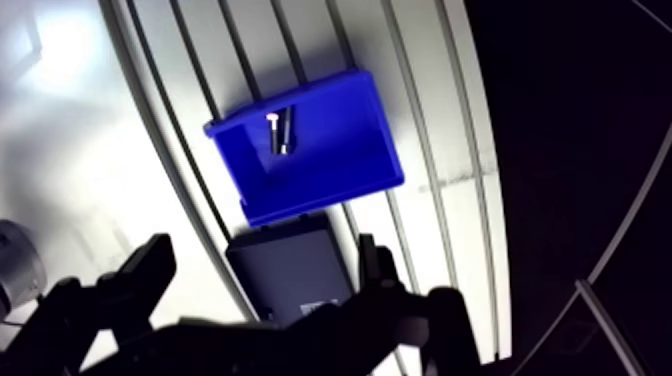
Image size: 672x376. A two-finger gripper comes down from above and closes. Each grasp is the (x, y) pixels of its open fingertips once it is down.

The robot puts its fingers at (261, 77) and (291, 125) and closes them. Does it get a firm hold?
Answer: Yes

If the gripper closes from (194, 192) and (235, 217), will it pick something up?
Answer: No

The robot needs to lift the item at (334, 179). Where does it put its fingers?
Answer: [[260, 83], [307, 115]]

